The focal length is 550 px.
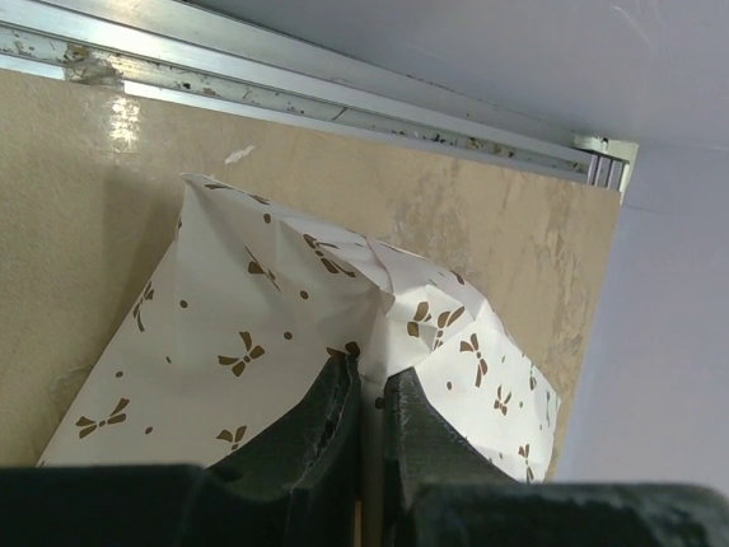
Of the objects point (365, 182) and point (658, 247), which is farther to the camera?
point (658, 247)

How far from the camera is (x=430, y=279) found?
0.160m

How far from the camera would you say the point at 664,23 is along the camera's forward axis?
19.3cm

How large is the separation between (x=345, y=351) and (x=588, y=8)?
0.151 metres

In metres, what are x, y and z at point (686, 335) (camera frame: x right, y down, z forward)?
(0.306, 0.059, 0.496)

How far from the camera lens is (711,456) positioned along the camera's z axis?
1.577 ft

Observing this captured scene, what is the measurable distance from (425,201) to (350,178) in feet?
0.200

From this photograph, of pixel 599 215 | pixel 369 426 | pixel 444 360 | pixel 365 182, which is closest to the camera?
pixel 369 426

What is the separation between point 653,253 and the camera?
0.518 metres

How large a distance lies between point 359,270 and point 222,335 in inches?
2.37

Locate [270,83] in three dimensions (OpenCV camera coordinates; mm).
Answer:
(-44, -90, 262)

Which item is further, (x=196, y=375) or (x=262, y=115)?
(x=262, y=115)

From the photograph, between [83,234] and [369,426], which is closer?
[369,426]

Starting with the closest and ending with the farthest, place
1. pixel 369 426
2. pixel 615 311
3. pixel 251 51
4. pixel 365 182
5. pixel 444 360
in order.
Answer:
pixel 369 426
pixel 444 360
pixel 251 51
pixel 365 182
pixel 615 311

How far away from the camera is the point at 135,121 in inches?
8.06

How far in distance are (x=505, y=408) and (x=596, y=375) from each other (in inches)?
16.31

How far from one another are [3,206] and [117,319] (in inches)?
2.21

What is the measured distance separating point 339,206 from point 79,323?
0.417 ft

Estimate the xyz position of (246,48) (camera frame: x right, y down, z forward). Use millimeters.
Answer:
(-54, -103, 257)

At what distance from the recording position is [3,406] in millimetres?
198

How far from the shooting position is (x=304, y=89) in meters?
0.276

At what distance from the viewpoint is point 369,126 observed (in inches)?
12.22

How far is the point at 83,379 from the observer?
0.214 metres
